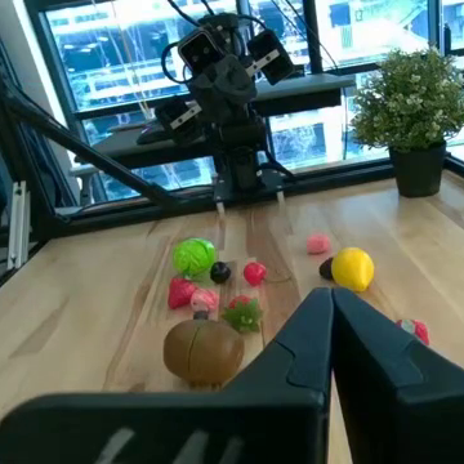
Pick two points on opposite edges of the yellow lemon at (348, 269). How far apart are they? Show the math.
Real size ≈ 4.2 cm
Opposite edges: (331, 269), (373, 269)
Apparent size = 373 − 331 = 42 px
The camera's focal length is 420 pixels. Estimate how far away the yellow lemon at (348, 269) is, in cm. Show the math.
Distance from the camera = focal length × real size / apparent size = 420 × 4.2 / 42 = 42.0 cm
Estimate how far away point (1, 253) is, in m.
0.70
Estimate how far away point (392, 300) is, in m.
0.41
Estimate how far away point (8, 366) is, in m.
0.40
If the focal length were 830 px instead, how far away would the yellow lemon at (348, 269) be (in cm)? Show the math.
Distance from the camera = focal length × real size / apparent size = 830 × 4.2 / 42 = 83.0 cm
